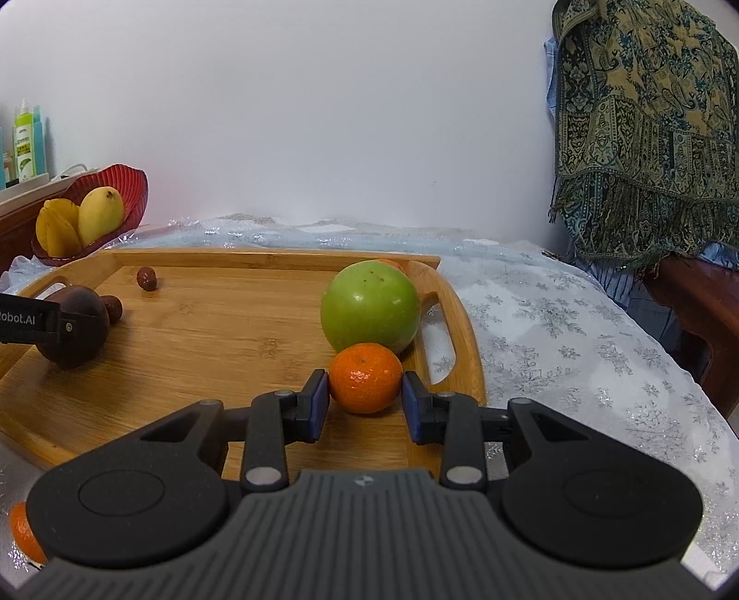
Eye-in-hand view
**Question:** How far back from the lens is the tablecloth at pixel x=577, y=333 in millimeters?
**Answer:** Maybe 263 millimeters.

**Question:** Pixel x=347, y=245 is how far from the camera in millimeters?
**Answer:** I'd estimate 413 millimeters.

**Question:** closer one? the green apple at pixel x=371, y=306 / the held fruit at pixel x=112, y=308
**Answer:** The green apple sits closer.

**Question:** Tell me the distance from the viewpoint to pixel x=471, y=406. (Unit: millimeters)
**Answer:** Roughly 89 millimeters.

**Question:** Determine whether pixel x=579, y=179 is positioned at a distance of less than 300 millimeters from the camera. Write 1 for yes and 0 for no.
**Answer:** 0

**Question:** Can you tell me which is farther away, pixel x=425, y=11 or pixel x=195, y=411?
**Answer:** The farther one is pixel x=425, y=11.

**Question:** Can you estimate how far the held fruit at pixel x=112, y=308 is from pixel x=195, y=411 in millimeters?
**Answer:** Approximately 197 millimeters.

